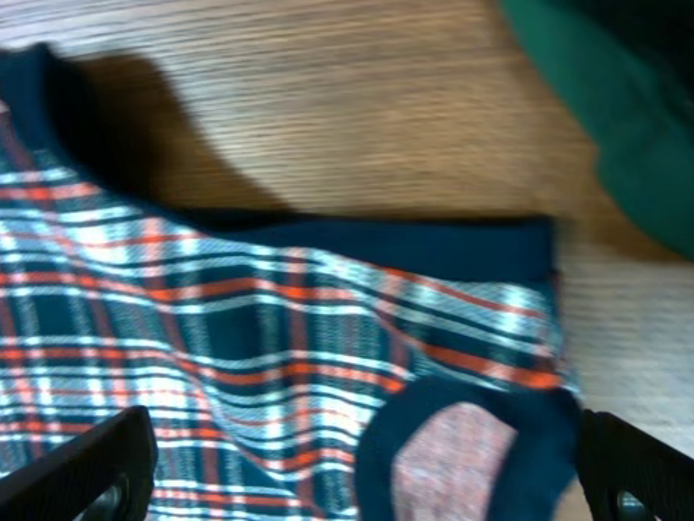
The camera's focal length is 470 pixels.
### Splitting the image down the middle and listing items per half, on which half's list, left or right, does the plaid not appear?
right

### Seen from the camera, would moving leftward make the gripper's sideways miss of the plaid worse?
no

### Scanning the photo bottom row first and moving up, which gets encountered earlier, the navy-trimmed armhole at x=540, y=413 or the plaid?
the navy-trimmed armhole

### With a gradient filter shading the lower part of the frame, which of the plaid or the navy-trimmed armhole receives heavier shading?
the navy-trimmed armhole

